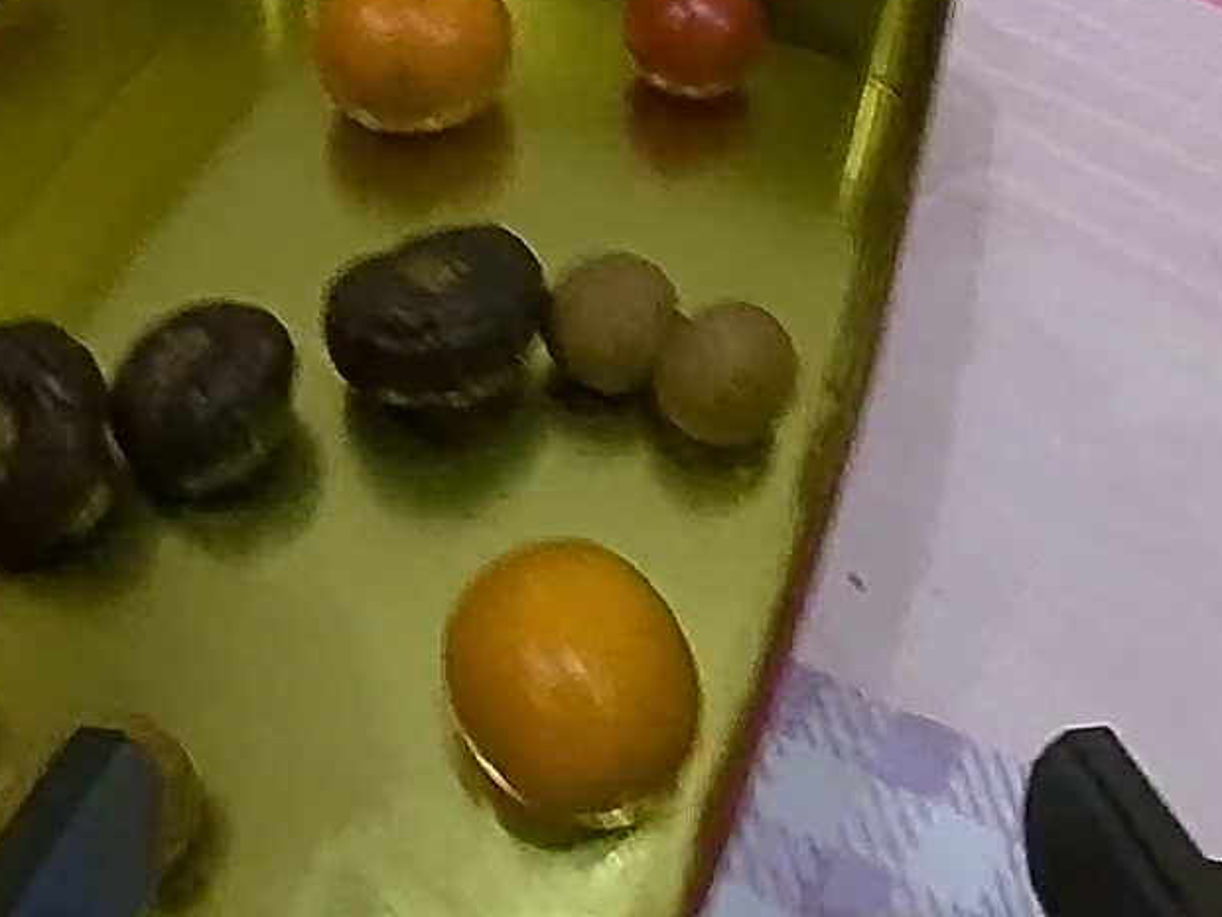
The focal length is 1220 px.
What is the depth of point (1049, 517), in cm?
21.4
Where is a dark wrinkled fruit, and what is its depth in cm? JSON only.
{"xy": [203, 401], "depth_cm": 19.2}
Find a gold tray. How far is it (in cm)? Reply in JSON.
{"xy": [127, 142], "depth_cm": 24.9}
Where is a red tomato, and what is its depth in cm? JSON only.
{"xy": [696, 28], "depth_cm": 24.9}
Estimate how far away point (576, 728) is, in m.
0.16
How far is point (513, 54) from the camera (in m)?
0.27
